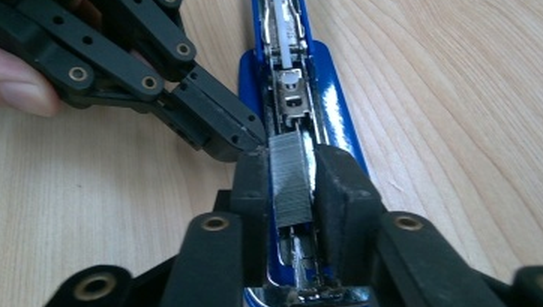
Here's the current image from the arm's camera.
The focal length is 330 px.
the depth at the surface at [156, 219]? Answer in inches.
It's 5.8 in away.
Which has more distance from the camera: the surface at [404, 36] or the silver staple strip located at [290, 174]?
Looks like the surface at [404, 36].
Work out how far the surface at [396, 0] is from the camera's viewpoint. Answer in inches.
I'd say 7.8 in.
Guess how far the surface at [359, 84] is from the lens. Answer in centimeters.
17.3 cm.
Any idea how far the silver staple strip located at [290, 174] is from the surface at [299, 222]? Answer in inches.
They're about 0.6 in apart.
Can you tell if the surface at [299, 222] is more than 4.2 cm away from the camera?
Yes
